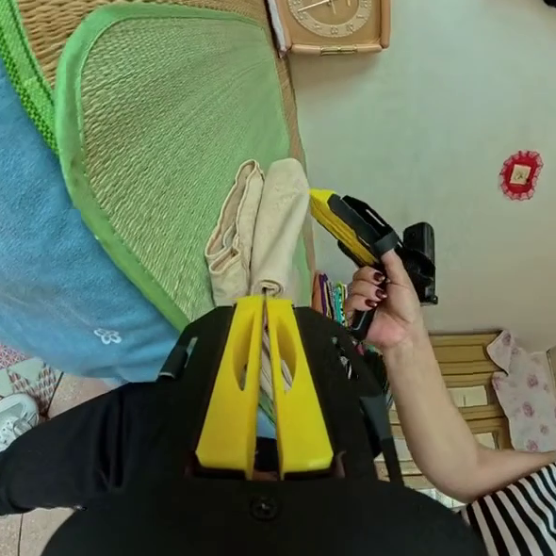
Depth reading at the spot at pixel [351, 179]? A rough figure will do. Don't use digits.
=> one hundred twenty-one centimetres
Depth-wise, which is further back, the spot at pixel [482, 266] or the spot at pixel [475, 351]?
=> the spot at pixel [475, 351]
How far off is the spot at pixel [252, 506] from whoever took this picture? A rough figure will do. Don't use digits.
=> four centimetres
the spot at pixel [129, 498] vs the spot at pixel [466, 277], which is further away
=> the spot at pixel [466, 277]
